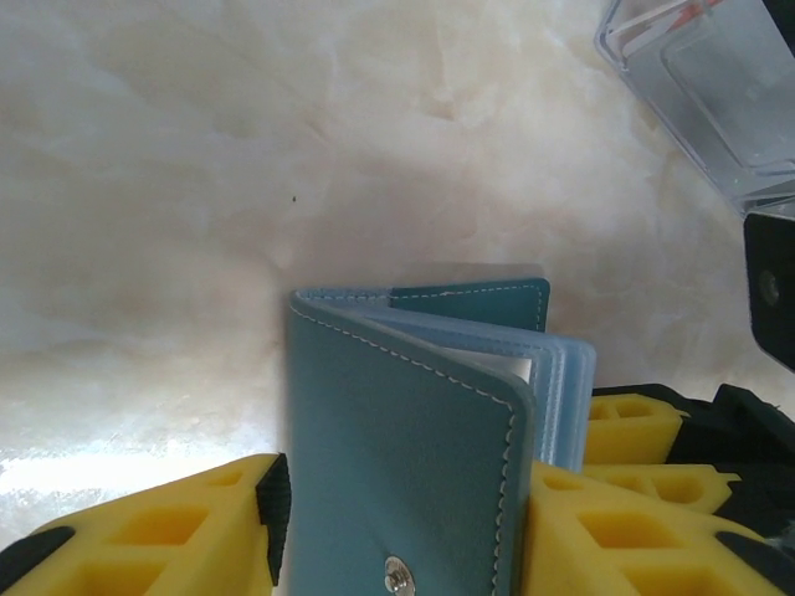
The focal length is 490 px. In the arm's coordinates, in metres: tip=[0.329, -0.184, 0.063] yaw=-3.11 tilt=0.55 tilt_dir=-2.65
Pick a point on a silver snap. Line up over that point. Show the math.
Silver snap: at (395, 570)
Where the gripper would land: (393, 480)
Error right in the picture ≈ -0.001 m
Error up in the picture ≈ -0.019 m
Picture right, in the arm's axes = (cos(yaw), sin(yaw)) = (cos(-3.11), sin(-3.11)) = (-1.000, -0.032)
Picture up, in the arm's axes = (-sin(yaw), cos(yaw)) = (0.032, -1.000)
Move = error right × picture right + error up × picture up = -0.001 × (-1.000, -0.032) + (-0.019) × (0.032, -1.000) = (0.000, 0.019) m
Goal = tip + move = (0.329, -0.184) + (0.000, 0.019) = (0.329, -0.165) m
Length of the move = √(0.000² + 0.019²) = 0.019 m
Lined up before the move (within 0.02 m)? 0.019 < 0.02, so yes
